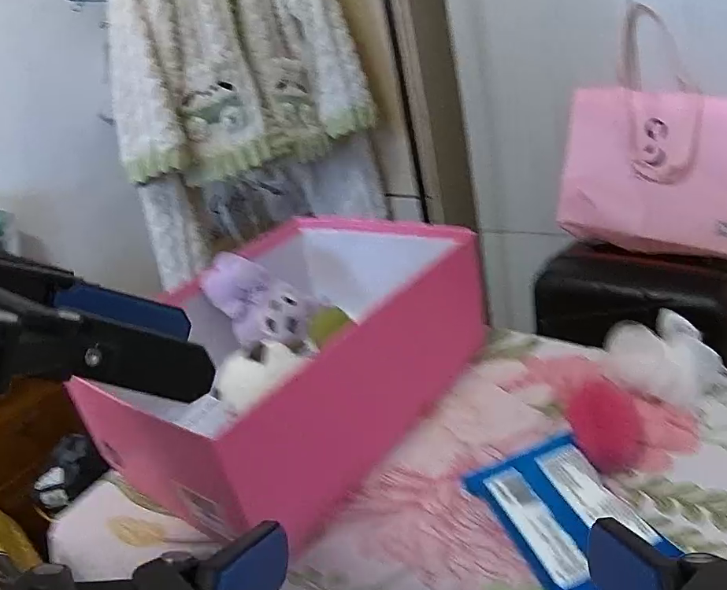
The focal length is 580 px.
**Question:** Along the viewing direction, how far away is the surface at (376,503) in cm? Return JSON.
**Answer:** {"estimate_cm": 36.7}

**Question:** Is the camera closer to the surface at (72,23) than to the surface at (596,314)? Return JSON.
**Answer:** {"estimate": false}

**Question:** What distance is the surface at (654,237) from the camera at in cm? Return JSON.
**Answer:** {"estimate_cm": 84.0}

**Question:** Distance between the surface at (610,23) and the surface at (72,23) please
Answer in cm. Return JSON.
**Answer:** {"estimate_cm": 137.6}

